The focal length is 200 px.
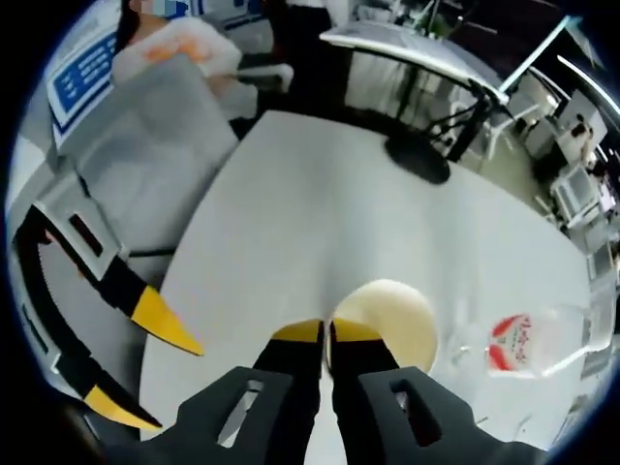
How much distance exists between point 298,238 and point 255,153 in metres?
0.130

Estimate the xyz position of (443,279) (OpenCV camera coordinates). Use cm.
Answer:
(13.1, 5.6, 18.6)

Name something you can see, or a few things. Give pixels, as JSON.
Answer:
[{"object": "red label", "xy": [528, 344]}, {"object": "cup", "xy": [397, 325]}]

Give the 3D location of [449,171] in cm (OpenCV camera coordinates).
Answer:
(17.6, -7.6, 23.5)

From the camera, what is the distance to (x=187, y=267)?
169 millimetres

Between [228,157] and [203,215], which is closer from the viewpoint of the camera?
[203,215]

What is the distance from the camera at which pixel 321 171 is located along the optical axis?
0.766 ft

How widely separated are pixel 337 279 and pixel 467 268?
158 millimetres

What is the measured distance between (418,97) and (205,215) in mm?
1697

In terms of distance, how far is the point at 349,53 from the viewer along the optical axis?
1.021 metres

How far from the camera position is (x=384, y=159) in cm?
25.4

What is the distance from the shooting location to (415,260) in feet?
0.636

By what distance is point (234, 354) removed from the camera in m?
0.141

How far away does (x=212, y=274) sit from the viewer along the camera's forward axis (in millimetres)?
170

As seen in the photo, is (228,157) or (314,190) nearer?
(314,190)

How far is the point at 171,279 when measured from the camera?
16.2 cm

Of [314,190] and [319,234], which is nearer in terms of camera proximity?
[319,234]

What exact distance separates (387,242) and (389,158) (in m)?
0.124
